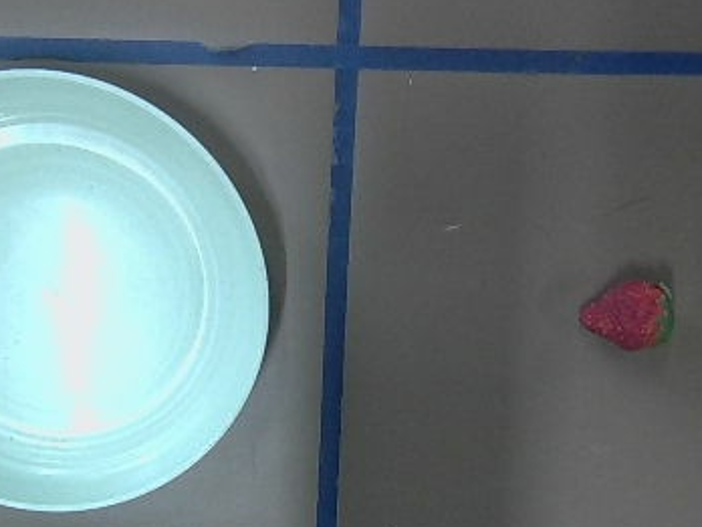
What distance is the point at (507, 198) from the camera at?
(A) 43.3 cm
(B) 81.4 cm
(A) 43.3 cm
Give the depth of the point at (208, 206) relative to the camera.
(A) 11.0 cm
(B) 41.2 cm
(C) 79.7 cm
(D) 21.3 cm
(B) 41.2 cm
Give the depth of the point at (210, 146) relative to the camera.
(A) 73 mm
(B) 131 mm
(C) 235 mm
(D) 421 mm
(D) 421 mm
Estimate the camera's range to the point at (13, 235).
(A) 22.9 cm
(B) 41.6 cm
(B) 41.6 cm
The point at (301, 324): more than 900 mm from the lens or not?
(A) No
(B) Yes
(A) No
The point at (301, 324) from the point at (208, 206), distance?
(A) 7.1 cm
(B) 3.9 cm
(A) 7.1 cm
